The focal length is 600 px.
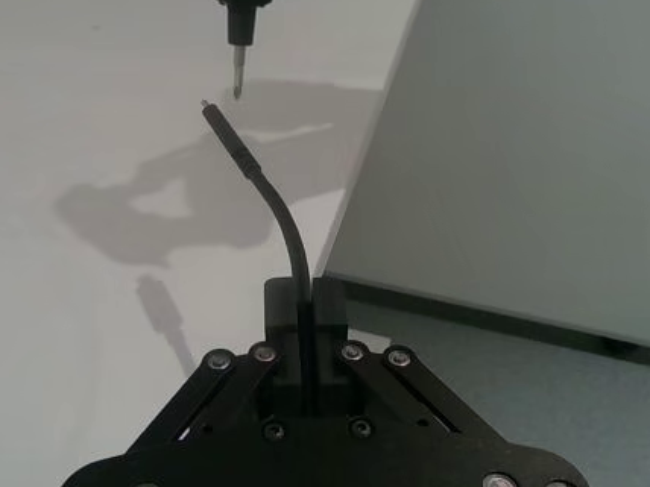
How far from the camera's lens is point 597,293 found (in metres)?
1.153

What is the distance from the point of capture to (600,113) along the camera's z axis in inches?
36.56

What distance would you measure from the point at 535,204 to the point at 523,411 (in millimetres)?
417

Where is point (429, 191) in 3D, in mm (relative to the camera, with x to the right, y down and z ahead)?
(183, -91, 1083)

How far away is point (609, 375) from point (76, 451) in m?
1.233

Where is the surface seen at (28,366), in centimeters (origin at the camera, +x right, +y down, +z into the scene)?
(-13.7, 5.7, 26.4)

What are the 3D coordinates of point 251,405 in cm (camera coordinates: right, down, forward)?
(-1.8, 3.9, 14.2)

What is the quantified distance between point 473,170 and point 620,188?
0.767ft

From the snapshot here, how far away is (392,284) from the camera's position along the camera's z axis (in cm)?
125.4

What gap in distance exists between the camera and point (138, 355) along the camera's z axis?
0.877 feet

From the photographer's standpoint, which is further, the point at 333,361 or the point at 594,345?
the point at 594,345

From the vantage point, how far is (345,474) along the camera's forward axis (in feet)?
0.362

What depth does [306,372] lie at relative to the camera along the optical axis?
0.151m

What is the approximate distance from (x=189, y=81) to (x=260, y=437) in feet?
1.158

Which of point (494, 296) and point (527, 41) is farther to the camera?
point (494, 296)

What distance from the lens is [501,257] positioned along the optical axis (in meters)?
1.146

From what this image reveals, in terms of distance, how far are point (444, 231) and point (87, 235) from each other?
0.886 meters

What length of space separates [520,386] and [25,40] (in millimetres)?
1083

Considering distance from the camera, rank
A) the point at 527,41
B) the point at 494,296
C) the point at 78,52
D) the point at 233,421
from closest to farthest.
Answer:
the point at 233,421 < the point at 78,52 < the point at 527,41 < the point at 494,296

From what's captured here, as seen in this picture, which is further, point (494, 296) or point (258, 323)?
point (494, 296)

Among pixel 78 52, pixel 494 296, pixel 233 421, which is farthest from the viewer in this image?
pixel 494 296

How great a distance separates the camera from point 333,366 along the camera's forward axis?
0.153 metres

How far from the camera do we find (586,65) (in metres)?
0.888
